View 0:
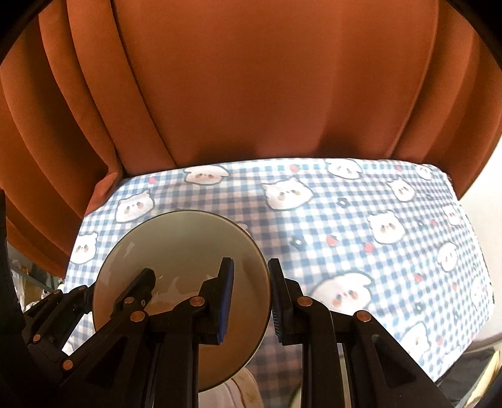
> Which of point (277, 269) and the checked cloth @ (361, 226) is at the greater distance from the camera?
The checked cloth @ (361, 226) is more distant.
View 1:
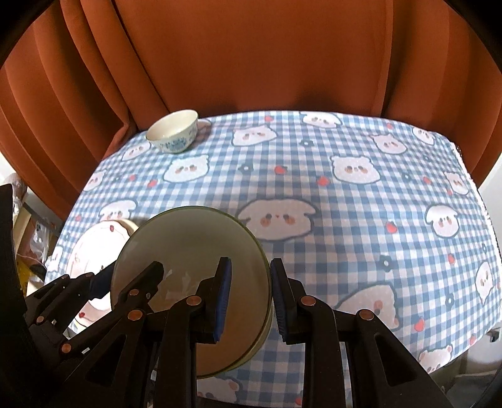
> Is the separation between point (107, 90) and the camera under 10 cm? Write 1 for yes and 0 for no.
0
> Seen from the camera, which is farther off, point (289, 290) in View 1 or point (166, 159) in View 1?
Point (166, 159) in View 1 lies farther out.
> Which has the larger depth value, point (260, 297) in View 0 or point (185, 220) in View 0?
Point (185, 220) in View 0, it's more distant.
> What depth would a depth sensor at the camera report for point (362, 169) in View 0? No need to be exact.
I'd say 44 cm.
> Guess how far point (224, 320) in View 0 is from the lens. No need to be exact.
7 cm from the camera.
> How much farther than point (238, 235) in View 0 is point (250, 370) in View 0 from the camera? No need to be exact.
About 7 cm further away.
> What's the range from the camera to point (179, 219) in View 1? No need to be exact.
Its depth is about 14 cm.
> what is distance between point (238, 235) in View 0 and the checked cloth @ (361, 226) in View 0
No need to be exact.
About 31 cm apart.
